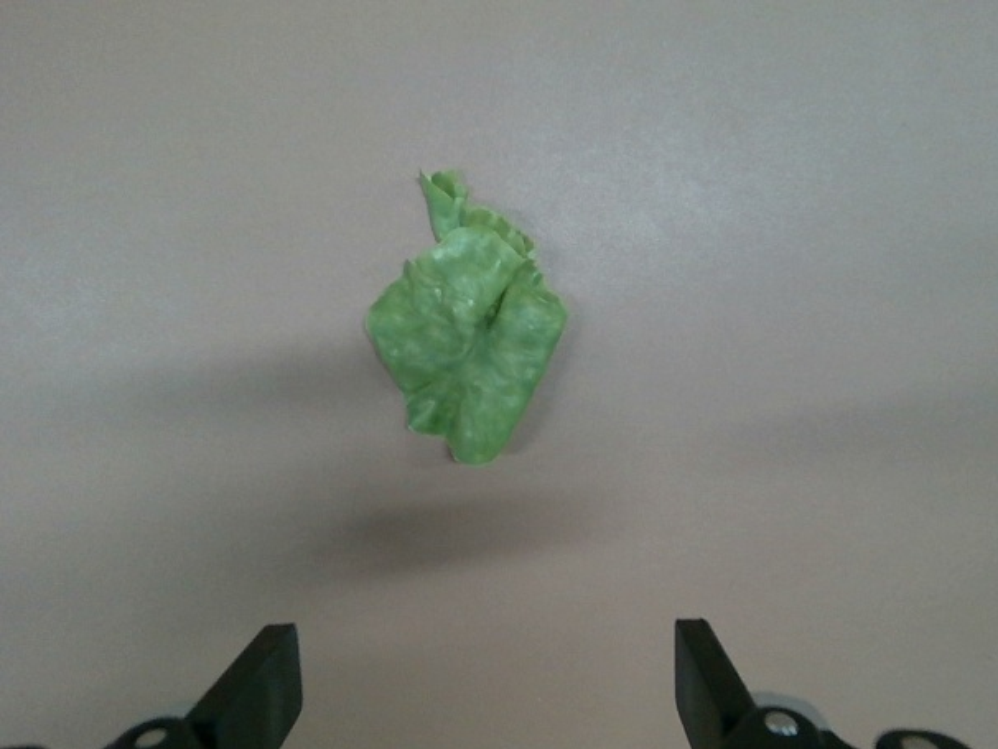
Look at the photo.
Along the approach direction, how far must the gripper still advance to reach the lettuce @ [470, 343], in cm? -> Estimated 14.9 cm.
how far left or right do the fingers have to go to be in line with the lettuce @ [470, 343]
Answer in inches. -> 0.6 in left to line up with the lettuce @ [470, 343].
